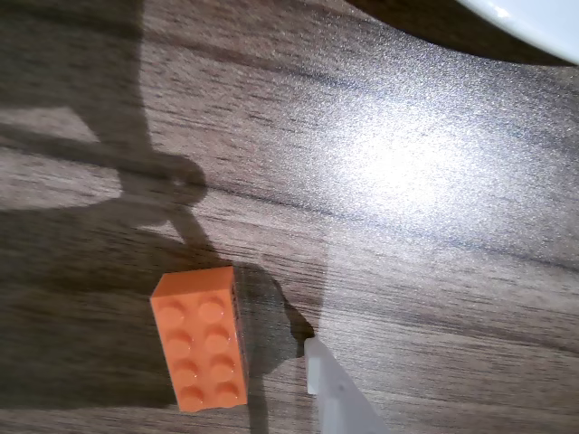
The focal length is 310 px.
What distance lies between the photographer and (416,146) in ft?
0.216

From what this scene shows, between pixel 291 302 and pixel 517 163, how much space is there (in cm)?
5.9

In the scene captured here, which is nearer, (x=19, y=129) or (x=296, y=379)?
(x=19, y=129)

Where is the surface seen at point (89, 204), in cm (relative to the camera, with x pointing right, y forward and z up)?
(-3.7, 6.6, 0.7)

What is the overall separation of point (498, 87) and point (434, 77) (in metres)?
0.014

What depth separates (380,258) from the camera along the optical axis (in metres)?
0.074

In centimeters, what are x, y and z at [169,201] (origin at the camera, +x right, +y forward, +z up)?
(-2.0, 6.7, 0.8)

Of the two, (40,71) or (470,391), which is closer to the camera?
(40,71)

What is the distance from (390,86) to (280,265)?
0.043 m

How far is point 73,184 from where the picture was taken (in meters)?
0.065

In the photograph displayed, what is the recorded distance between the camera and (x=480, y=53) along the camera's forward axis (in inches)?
2.38

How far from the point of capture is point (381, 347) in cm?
8.3

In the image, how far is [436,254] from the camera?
2.94 inches

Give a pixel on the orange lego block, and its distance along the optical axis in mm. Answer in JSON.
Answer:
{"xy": [200, 338], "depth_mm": 67}

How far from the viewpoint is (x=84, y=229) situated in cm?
6.8

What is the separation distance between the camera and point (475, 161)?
68mm
